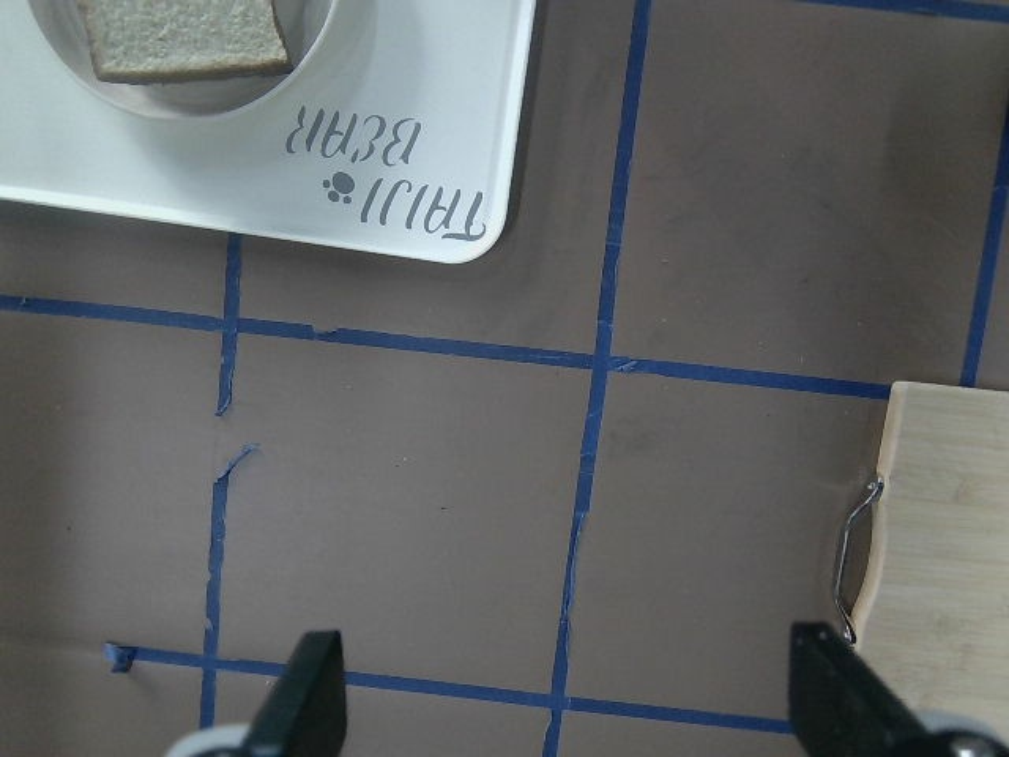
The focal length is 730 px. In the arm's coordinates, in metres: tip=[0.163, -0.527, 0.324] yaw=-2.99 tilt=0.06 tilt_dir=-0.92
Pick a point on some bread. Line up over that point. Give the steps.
Bread: at (145, 40)
Where the gripper would land: (541, 435)
Error right in the picture: about -0.227 m
Error up in the picture: about 0.243 m
Picture right, in the arm's axes = (cos(yaw), sin(yaw)) = (cos(-2.99), sin(-2.99)) = (-0.989, -0.151)
Picture up, in the arm's axes = (-sin(yaw), cos(yaw)) = (0.151, -0.989)
Move = error right * picture right + error up * picture up = -0.227 * (-0.989, -0.151) + 0.243 * (0.151, -0.989) = (0.261, -0.206) m
New position = tip + move = (0.163, -0.527) + (0.261, -0.206) = (0.424, -0.733) m
Length of the move = sqrt(0.261^2 + (-0.206)^2) = 0.333 m
Already lined up (within 0.02 m)? 0.333 >= 0.02, so no
